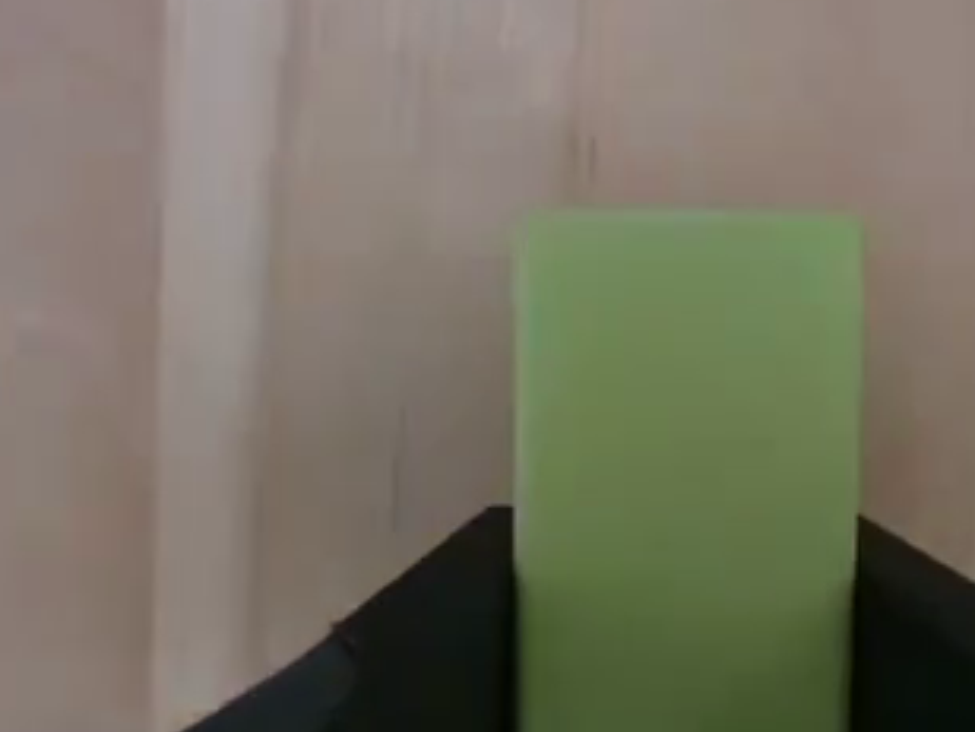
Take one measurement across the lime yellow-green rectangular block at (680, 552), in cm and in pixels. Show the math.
Physical size ~ 2.9 cm
Opposite edges: (517, 552), (853, 552)
Size in pixels = 853 - 517 = 336 px
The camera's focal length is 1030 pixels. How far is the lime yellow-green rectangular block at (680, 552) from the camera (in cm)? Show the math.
Depth = focal length * physical size / size in pixels = 1030 * 2.9 / 336 = 8.9 cm
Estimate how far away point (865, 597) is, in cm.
8.6
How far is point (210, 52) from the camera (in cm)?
11.2
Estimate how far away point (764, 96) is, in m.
0.110
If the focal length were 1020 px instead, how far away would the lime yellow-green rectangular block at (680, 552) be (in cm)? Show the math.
Depth = focal length * physical size / size in pixels = 1020 * 2.9 / 336 = 8.8 cm
